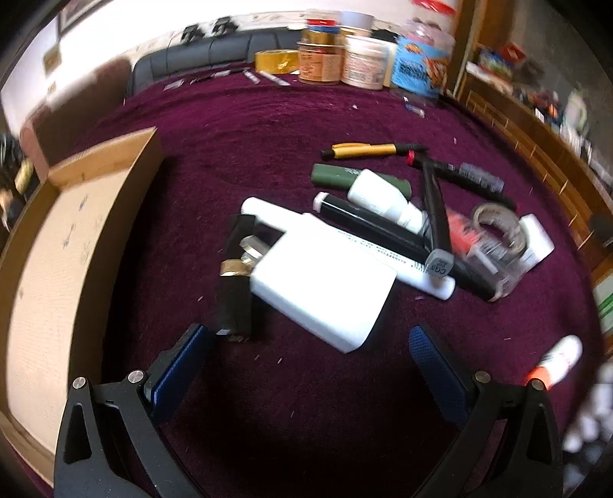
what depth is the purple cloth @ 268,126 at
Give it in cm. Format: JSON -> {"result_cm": 22.6}
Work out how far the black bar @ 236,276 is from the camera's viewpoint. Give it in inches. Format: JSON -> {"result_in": 4.4}
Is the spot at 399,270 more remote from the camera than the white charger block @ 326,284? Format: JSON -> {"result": true}
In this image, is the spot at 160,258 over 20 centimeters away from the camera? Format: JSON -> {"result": false}
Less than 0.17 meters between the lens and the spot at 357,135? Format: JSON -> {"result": false}
